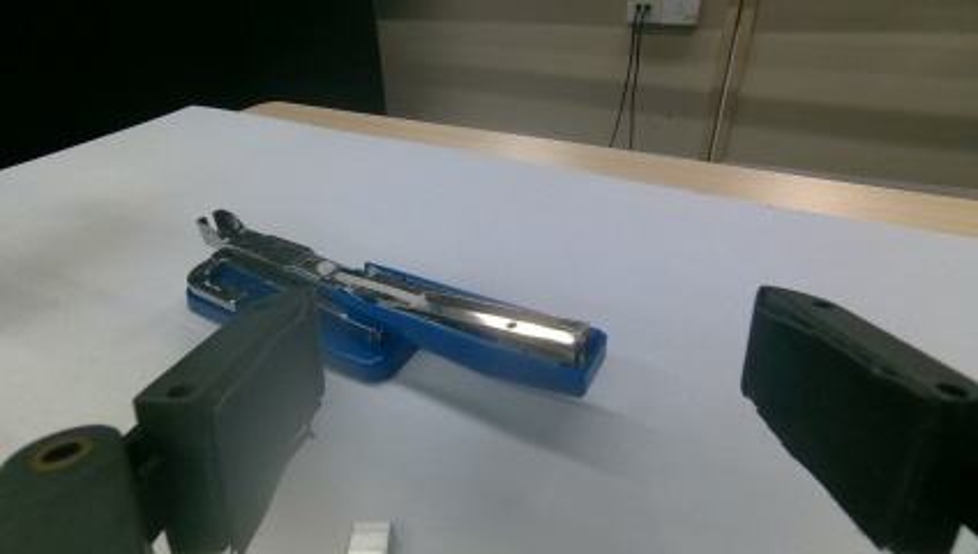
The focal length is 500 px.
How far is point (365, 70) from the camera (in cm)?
125.8
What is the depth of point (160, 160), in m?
0.435
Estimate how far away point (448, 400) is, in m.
0.200
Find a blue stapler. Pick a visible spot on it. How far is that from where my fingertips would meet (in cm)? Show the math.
Where the fingertips would meet: pixel (527, 305), depth ~ 11.2 cm
Blue stapler: pixel (393, 312), depth ~ 19.6 cm
Forward = object depth - fingertip depth = 19.6 - 11.2 = 8.4 cm
Right of the fingertips ~ -4.6 cm
Down from the fingertips ~ 0.8 cm
Straight-line distance = sqrt(forward**2 + right**2 + down**2) = sqrt(8.4**2 + (-4.6)**2 + 0.8**2) = 9.6 cm
